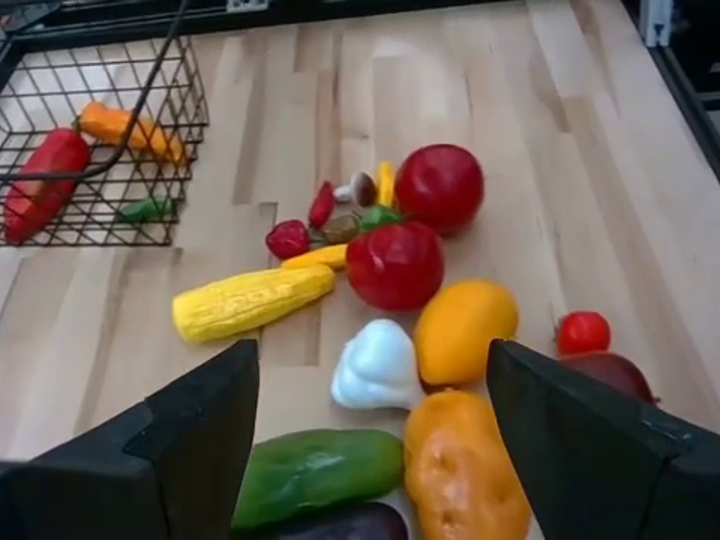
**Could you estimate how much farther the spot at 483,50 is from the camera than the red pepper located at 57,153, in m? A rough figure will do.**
Roughly 0.08 m.

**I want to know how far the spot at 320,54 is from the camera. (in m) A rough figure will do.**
Roughly 0.54 m.

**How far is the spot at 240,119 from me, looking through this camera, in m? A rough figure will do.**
Roughly 0.49 m.

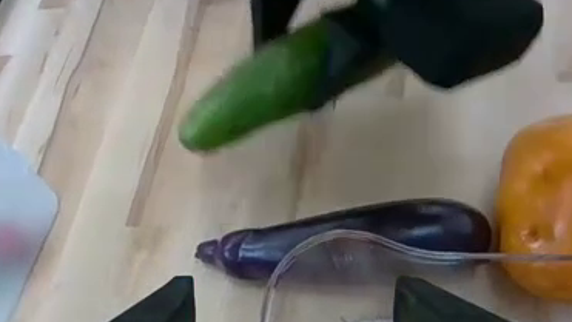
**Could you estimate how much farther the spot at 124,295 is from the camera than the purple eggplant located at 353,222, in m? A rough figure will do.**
Roughly 0.05 m.

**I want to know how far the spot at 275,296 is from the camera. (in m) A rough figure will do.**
Roughly 0.29 m.

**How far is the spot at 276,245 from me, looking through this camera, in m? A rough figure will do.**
Roughly 0.28 m.

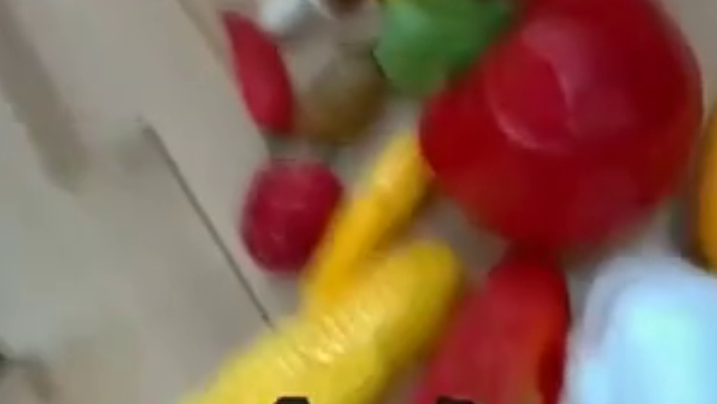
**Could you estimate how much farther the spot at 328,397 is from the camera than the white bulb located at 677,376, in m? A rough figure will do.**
Roughly 0.04 m.

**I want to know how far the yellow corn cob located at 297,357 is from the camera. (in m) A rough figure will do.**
Roughly 0.21 m.

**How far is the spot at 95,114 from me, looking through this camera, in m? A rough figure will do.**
Roughly 0.28 m.

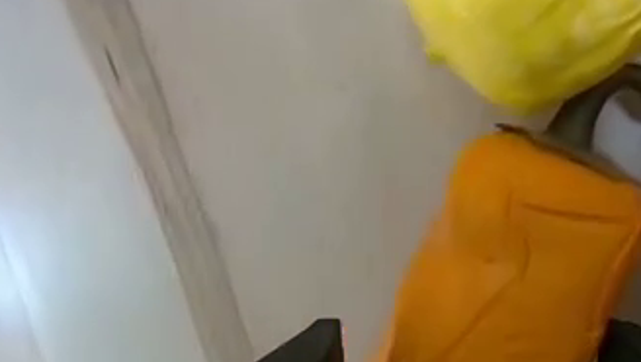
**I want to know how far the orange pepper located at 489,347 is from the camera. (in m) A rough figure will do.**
Roughly 0.10 m.

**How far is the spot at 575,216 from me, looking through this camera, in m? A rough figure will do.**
Roughly 0.10 m.

